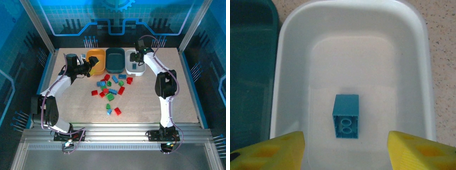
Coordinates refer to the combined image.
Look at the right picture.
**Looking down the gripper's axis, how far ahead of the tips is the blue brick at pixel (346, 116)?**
Ignoring sideways offset, the blue brick at pixel (346, 116) is ahead of the fingertips along the gripper's axis by 2.7 inches.

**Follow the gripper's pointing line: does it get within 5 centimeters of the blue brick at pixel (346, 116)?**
Yes

